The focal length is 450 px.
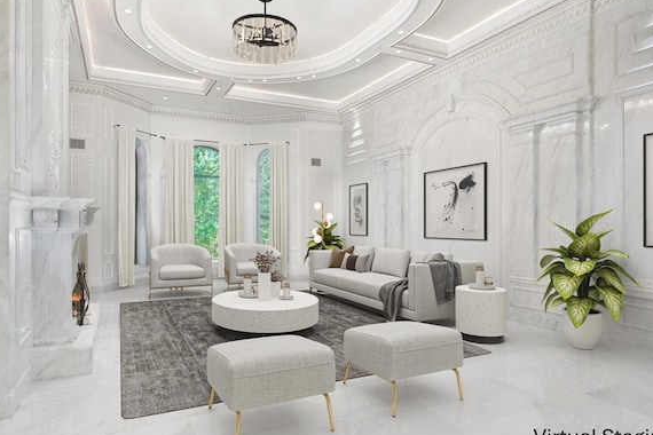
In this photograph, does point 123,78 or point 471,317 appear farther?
point 123,78

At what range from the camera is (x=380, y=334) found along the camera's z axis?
2.78 meters

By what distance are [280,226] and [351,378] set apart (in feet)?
19.3

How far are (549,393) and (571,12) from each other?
3.75 meters

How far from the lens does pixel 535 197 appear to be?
4.84m

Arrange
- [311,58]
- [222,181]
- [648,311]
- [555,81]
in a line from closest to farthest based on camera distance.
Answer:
[648,311] < [555,81] < [311,58] < [222,181]

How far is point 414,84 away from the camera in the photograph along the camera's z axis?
6837mm

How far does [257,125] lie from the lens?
914 cm

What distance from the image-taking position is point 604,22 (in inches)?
166

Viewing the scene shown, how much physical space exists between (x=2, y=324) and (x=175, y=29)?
4271 mm

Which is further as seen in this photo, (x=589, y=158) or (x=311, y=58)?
(x=311, y=58)

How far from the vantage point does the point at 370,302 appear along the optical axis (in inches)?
211

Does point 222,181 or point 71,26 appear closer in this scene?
point 71,26

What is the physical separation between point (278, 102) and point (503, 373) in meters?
6.30

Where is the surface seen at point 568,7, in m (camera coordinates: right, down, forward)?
(2.46, -2.13, 4.48)

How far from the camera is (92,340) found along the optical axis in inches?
141

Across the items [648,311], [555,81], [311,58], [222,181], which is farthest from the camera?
[222,181]

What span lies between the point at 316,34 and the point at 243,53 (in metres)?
1.23

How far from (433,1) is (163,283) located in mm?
5130

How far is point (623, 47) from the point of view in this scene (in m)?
4.02

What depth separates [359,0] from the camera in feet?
16.2

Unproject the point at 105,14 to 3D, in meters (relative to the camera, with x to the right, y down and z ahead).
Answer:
(-2.47, -2.28, 5.06)

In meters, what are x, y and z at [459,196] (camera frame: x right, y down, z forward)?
(1.79, -0.28, 5.94)
